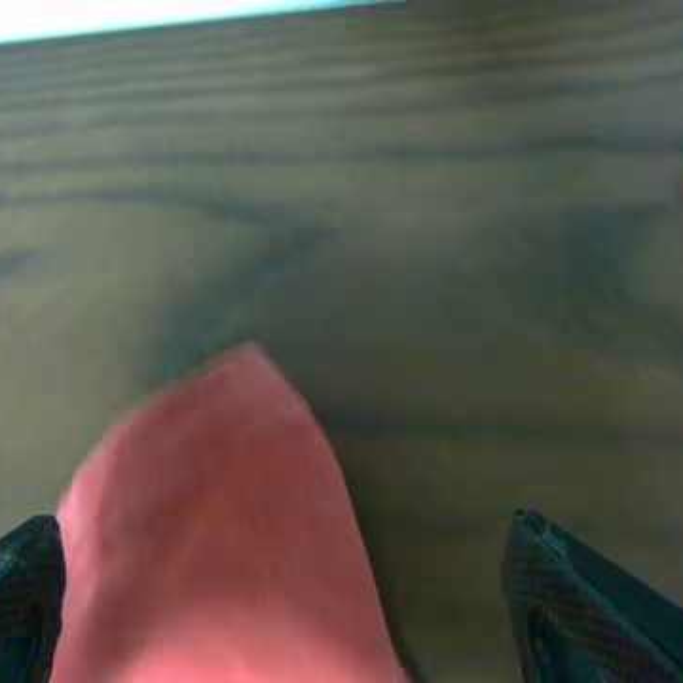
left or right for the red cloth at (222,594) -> left
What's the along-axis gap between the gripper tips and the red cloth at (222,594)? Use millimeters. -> 20
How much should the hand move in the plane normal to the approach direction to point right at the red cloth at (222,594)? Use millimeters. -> 11 to the left and 28 down
